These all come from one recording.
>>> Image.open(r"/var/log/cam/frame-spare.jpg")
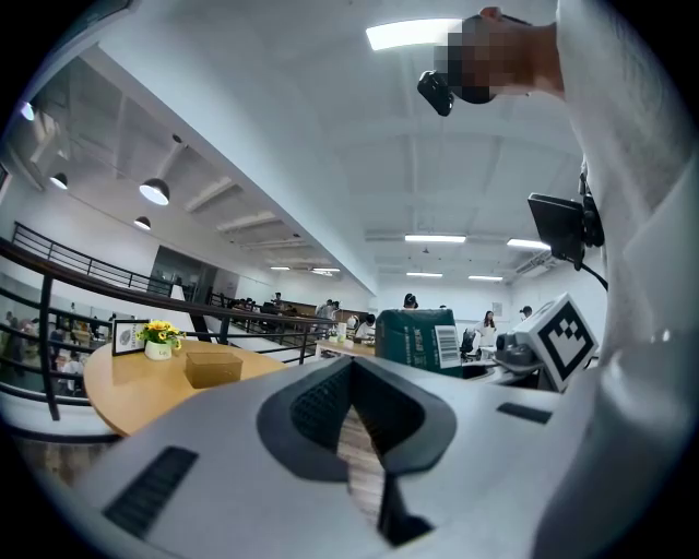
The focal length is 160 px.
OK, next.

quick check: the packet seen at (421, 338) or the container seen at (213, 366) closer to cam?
The packet.
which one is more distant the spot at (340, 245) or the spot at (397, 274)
The spot at (397, 274).
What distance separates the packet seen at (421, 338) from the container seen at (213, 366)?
69 cm.
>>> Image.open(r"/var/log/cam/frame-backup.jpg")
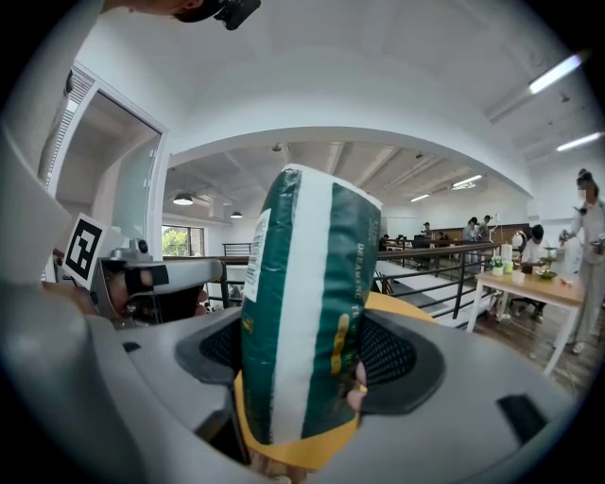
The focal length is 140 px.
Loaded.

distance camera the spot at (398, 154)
309 cm.
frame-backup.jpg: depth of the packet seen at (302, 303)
6 cm.
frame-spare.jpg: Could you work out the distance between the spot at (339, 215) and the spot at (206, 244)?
503 cm.
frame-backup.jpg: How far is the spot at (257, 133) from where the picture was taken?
106 cm.
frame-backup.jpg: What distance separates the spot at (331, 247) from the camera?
6 cm.
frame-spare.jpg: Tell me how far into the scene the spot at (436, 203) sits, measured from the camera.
303 cm.
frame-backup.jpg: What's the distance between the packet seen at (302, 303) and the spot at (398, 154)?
463 cm.
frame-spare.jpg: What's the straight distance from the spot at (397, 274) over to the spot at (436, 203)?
342 cm.
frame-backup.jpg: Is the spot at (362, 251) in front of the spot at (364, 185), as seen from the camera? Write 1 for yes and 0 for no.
1
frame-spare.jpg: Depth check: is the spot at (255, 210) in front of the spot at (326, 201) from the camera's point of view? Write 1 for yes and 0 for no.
0
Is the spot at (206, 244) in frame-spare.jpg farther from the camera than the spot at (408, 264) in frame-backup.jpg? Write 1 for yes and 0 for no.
1
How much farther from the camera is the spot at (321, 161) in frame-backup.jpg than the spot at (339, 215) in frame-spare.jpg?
108 cm.
